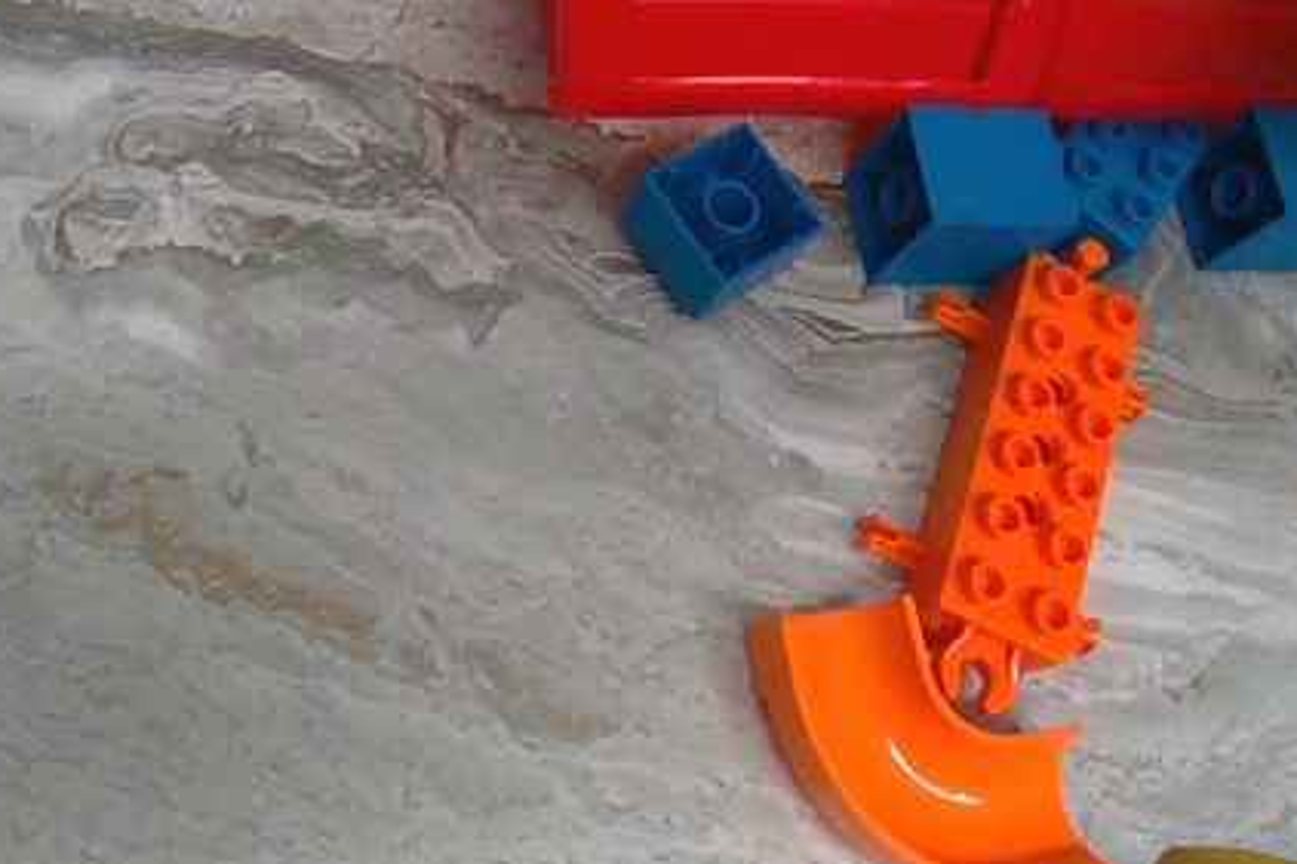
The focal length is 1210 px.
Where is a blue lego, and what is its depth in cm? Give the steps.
Pixel: (720, 219)
Edges: (652, 265), (782, 172)
Span in the image = sqrt((782 - 652)^2 + (265 - 172)^2) = 160 px
Physical span ≈ 3.7 cm
Depth = focal length * physical span / span in the image = 1210 * 3.7 / 160 = 28.0 cm
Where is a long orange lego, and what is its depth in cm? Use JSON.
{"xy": [1000, 558], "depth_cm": 26.1}
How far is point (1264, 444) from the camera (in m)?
0.311
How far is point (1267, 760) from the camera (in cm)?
28.1
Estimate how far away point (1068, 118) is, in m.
0.297
